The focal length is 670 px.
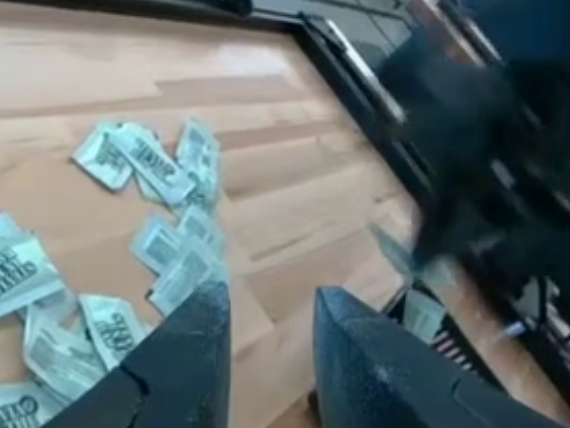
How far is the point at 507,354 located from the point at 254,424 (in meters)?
0.40

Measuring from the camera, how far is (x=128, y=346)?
32.6 centimetres

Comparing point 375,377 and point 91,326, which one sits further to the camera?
point 91,326

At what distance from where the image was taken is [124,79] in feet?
1.58

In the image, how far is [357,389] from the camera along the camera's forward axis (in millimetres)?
90

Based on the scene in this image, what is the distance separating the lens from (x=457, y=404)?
7.2cm

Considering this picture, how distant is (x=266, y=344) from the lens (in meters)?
0.42

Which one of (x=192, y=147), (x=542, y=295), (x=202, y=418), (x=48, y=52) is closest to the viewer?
(x=202, y=418)

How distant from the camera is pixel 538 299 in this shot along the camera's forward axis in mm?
741

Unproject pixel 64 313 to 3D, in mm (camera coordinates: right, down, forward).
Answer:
(-107, 48, 315)

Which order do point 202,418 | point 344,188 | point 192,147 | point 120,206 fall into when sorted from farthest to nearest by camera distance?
point 344,188 → point 192,147 → point 120,206 → point 202,418

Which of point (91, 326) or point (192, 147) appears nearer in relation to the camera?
point (91, 326)

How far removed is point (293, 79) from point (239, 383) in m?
0.43

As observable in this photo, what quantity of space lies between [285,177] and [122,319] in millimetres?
267

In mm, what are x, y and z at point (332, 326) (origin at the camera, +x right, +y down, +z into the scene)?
(7, 17, 100)

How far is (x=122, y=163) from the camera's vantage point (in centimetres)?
41.8

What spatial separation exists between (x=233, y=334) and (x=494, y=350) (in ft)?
1.17

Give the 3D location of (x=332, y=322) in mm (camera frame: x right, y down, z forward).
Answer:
(7, 16, 100)

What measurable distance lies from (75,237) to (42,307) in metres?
0.06

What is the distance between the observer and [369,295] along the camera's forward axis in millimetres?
560

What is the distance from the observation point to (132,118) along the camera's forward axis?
1.518 feet

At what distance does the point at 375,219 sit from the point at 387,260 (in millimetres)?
54

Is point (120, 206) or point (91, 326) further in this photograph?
point (120, 206)
